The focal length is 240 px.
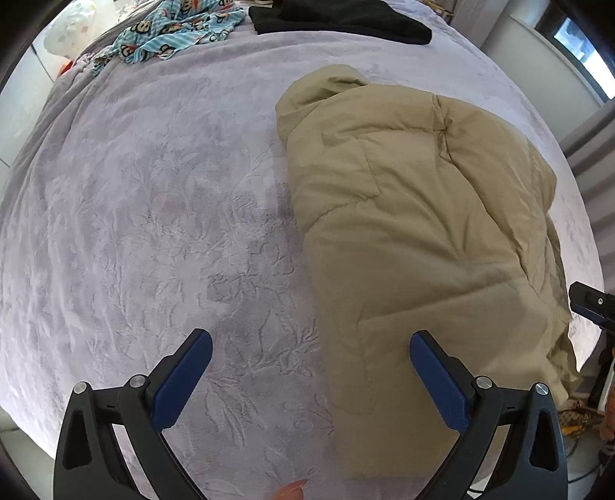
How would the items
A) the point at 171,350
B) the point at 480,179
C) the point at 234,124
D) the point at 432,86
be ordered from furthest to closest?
the point at 432,86, the point at 234,124, the point at 171,350, the point at 480,179

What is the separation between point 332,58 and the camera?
33.4 cm

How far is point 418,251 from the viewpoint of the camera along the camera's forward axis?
136 millimetres

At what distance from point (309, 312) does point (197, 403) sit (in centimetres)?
15.0

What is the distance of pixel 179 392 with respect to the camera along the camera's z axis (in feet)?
0.227

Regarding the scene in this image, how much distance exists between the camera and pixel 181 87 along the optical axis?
0.287 meters

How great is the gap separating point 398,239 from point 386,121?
9.8 cm

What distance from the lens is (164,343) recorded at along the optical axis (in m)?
0.199

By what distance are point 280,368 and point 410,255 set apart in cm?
15.4

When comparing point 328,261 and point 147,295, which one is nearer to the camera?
point 328,261

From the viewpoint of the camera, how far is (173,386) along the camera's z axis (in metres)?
0.066

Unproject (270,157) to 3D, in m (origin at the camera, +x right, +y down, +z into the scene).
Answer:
(-0.045, -0.123, 0.262)

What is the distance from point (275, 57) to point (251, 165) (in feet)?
0.913

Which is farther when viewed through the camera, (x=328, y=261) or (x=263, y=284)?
(x=263, y=284)

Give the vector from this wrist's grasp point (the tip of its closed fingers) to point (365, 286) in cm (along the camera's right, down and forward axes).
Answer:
(3.6, -1.9, 1.4)

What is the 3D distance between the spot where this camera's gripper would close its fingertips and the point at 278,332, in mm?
95

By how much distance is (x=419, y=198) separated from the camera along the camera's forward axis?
14.2 cm

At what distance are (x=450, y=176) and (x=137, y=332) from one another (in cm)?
32.1

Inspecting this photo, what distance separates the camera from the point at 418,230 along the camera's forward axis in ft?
0.447

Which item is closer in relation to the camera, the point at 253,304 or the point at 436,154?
the point at 436,154

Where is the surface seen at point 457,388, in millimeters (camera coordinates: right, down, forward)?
(51, 43, 60)

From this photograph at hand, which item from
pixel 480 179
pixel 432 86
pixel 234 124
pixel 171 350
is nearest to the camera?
pixel 480 179

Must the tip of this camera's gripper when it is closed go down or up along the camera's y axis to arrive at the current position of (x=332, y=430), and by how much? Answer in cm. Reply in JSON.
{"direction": "down", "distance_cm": 13.2}

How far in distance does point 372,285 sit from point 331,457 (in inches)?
7.34

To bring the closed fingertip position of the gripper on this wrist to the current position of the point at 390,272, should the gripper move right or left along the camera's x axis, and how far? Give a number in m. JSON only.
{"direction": "right", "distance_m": 0.050}

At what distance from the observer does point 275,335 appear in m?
0.214

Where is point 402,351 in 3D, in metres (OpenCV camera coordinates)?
(0.056, 0.054, 0.127)
